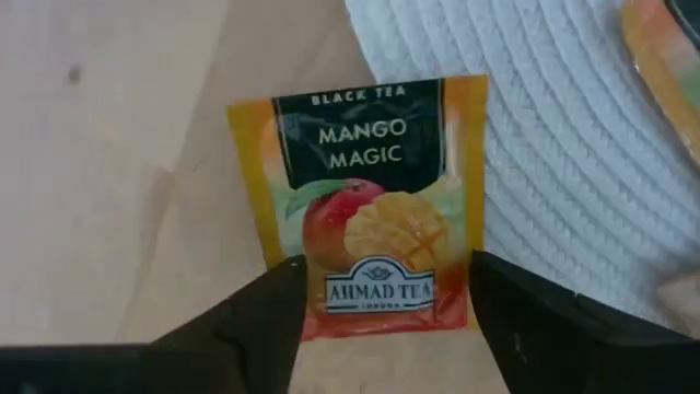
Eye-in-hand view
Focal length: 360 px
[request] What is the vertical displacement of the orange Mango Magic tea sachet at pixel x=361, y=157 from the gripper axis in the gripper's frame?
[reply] 3.6 cm up
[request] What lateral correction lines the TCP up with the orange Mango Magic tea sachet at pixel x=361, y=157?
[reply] 0.8 cm left
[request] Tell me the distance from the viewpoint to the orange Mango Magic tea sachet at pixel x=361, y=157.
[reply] 8.7 cm
